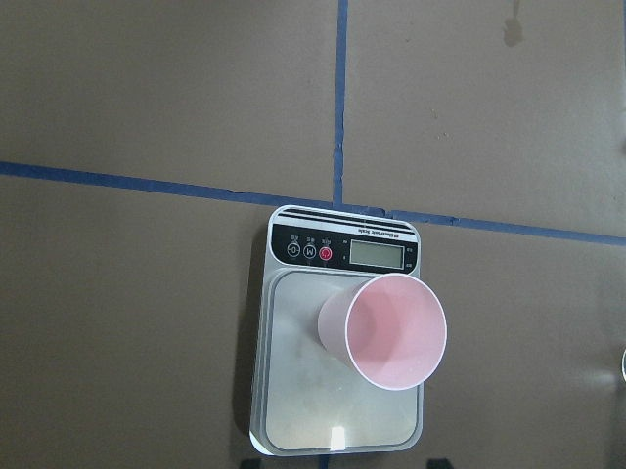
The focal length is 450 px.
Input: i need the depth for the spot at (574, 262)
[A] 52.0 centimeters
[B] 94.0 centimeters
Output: [A] 52.0 centimeters
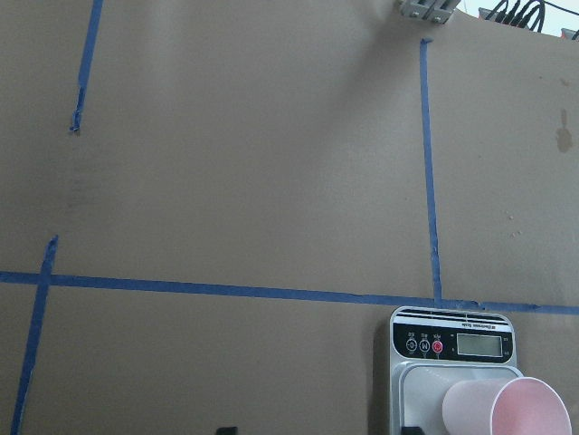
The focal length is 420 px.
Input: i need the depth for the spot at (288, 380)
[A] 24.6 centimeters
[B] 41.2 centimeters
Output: [B] 41.2 centimeters
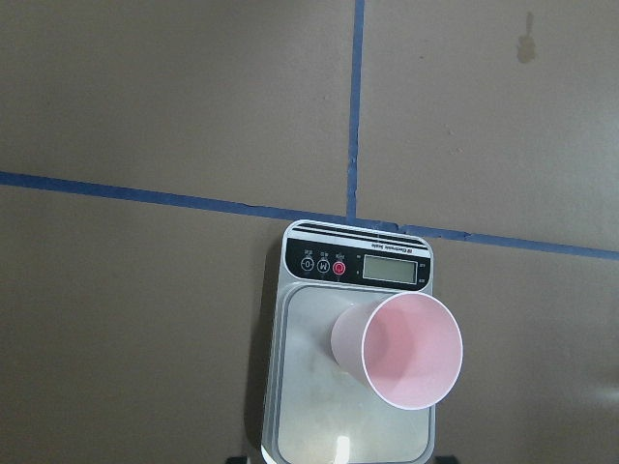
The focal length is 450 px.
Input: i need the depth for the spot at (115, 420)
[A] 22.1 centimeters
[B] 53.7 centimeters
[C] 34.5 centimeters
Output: [C] 34.5 centimeters
